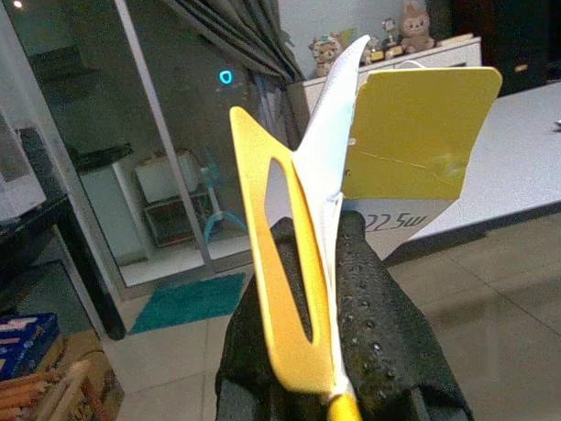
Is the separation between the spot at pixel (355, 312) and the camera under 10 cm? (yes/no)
Yes.

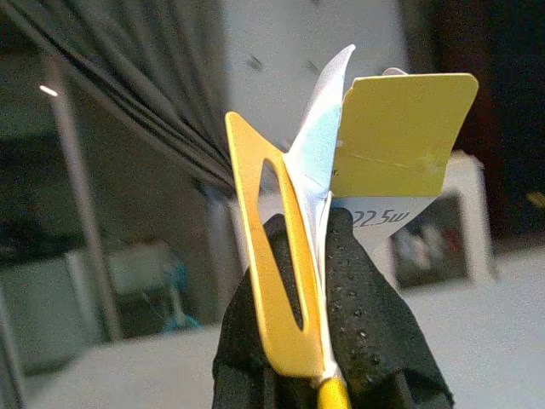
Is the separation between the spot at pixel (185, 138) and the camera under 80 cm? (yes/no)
No.

